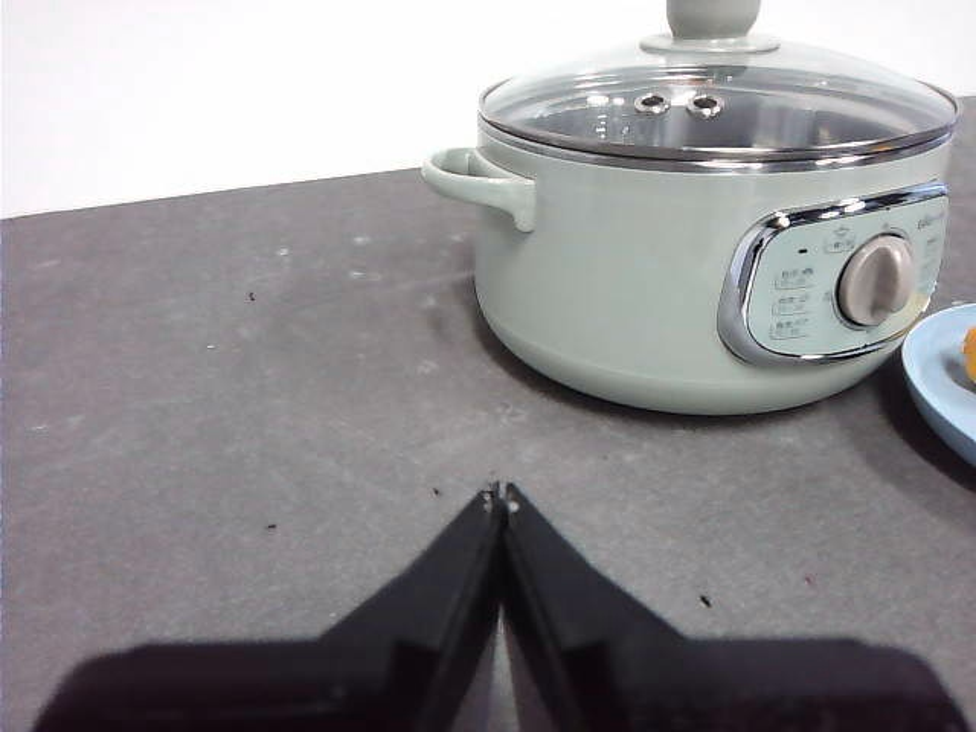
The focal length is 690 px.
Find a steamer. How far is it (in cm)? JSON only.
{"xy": [658, 260], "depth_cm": 29.6}
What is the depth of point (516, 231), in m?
0.336
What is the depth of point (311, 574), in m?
0.278
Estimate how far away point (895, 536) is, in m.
0.287
